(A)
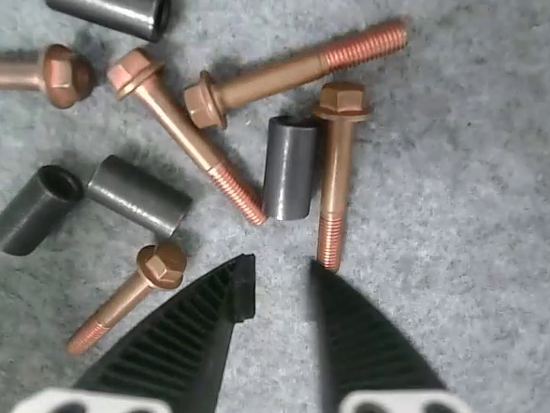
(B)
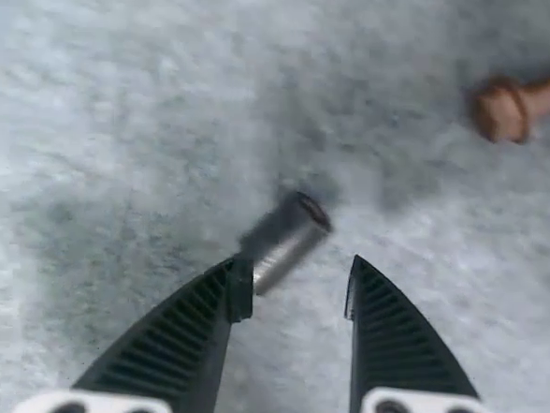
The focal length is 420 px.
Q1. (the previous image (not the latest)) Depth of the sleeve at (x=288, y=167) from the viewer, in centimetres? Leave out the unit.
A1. 14.5

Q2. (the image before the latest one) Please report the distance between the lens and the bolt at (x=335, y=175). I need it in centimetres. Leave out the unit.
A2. 14.9

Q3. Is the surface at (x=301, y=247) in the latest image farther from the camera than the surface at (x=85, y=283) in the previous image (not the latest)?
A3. No

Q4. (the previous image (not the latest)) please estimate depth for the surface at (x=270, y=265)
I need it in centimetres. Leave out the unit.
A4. 17.8

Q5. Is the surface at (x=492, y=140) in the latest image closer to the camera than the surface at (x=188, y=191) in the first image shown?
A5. Yes

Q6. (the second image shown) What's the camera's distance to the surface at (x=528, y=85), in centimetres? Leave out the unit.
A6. 11.7

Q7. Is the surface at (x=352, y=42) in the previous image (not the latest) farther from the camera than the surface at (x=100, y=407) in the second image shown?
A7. Yes

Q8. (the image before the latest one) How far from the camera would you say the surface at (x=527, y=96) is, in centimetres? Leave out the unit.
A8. 14.6

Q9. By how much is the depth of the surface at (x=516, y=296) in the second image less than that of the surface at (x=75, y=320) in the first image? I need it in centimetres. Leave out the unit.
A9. 4.0

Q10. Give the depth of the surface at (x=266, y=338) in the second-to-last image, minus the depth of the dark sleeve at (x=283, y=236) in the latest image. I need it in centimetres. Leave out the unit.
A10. 5.9

